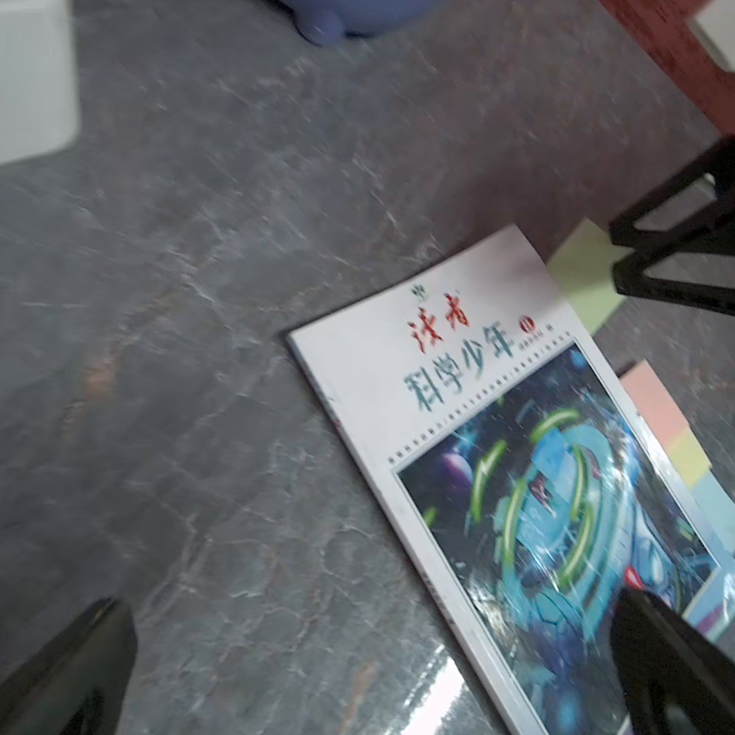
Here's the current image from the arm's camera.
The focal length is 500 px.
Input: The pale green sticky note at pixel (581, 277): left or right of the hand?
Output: right
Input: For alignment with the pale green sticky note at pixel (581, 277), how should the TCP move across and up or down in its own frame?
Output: 161 mm to the right and 52 mm down
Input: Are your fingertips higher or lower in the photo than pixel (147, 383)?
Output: lower
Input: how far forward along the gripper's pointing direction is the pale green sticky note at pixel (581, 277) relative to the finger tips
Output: 304 mm
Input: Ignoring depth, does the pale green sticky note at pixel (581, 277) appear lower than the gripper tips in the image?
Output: no
